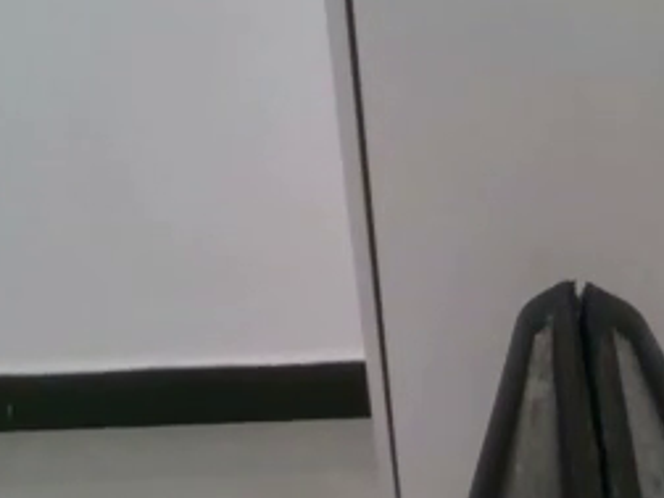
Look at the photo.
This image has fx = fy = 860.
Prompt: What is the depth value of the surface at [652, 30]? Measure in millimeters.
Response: 379 mm.

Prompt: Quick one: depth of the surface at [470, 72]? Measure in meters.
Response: 0.395 m.

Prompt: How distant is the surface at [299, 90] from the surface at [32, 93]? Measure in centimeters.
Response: 19.7 cm.

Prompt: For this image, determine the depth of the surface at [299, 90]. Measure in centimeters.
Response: 69.7 cm.

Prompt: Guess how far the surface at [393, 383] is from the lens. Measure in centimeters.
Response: 49.2 cm.

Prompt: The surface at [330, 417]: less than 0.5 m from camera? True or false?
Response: False.

